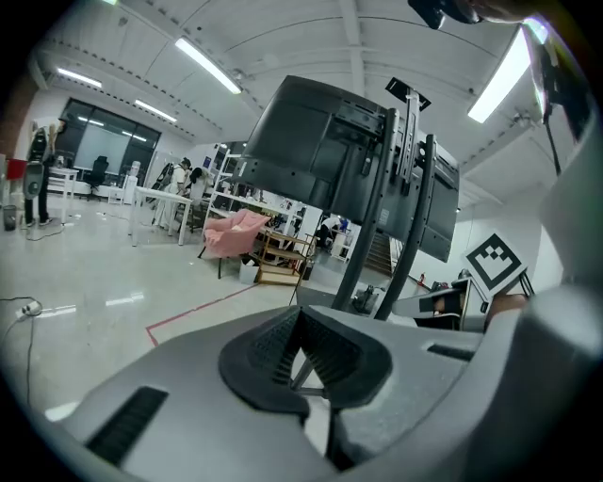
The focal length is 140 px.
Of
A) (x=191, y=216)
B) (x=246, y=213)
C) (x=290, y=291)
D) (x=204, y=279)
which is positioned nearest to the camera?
(x=204, y=279)

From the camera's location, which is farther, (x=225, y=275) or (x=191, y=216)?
(x=191, y=216)

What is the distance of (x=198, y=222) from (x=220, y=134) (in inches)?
107.57

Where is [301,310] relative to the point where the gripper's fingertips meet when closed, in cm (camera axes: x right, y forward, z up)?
(-0.8, -0.7, -0.1)

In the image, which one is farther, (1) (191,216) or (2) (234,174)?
(1) (191,216)

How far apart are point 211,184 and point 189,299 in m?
5.281

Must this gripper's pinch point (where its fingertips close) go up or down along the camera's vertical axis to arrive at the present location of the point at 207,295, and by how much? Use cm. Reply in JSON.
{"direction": "down", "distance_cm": 48.1}

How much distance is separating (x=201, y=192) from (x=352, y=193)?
598.3cm

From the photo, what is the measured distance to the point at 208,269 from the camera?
1.633 metres

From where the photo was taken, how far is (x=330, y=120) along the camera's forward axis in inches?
19.91

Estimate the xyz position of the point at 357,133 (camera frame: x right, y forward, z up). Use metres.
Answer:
(0.244, 0.505, 0.460)

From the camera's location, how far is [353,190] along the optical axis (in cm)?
50.6

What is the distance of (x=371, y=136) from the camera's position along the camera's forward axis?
0.451 m

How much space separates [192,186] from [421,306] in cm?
640.9

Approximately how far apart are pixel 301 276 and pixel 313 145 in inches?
70.88

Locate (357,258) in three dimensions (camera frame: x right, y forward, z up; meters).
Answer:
(0.187, 0.450, -0.062)

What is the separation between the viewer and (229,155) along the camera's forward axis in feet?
8.336

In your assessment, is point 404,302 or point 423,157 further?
point 423,157

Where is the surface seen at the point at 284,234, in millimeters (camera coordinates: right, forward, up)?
(-252, 2112, 75)

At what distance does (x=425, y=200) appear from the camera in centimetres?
43.2

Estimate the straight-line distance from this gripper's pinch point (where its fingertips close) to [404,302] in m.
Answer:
0.167

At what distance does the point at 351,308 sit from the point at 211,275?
5.316 feet

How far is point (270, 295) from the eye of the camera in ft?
5.318

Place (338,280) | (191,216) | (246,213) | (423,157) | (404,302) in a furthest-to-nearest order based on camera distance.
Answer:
(191,216), (338,280), (246,213), (423,157), (404,302)

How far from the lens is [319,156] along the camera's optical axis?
0.514 m

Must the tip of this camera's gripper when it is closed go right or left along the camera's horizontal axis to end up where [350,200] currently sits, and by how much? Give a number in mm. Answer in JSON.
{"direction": "right", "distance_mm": 176}

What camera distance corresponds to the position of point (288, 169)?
499 mm
